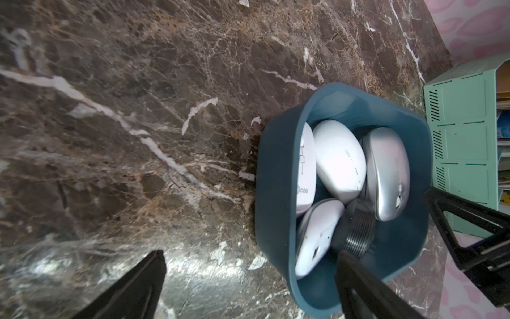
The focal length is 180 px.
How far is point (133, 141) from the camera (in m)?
0.13
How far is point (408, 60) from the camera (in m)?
0.34
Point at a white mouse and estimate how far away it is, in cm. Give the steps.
Location: (339, 151)
Edges: (336, 121), (345, 205)
Size in pixels = √((345 − 336)² + (205 − 121)²) = 84 px
Real size ≈ 8.9 cm
Depth = focal length × real size / size in pixels = 180 × 8.9 / 84 = 19.1 cm
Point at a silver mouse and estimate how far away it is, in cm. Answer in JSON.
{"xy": [385, 189], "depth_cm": 21.4}
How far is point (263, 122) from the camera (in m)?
0.18
